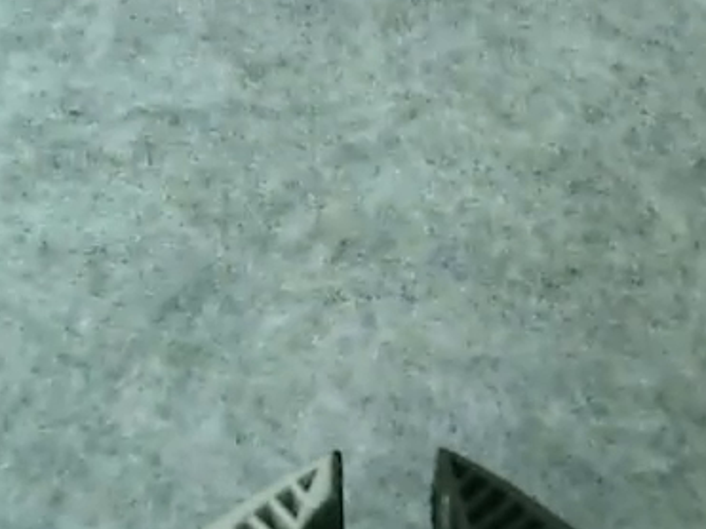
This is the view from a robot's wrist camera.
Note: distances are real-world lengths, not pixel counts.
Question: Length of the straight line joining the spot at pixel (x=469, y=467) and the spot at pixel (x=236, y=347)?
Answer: ~6.9 cm.

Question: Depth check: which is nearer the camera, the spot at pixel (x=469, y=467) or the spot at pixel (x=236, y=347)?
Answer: The spot at pixel (x=469, y=467).

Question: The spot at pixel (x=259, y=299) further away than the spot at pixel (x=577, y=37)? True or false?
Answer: False.

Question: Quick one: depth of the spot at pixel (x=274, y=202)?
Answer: ~19.0 cm.

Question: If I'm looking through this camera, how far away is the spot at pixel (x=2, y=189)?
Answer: ~18.6 cm.

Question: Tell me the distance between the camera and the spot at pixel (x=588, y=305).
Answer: ~18.6 cm.

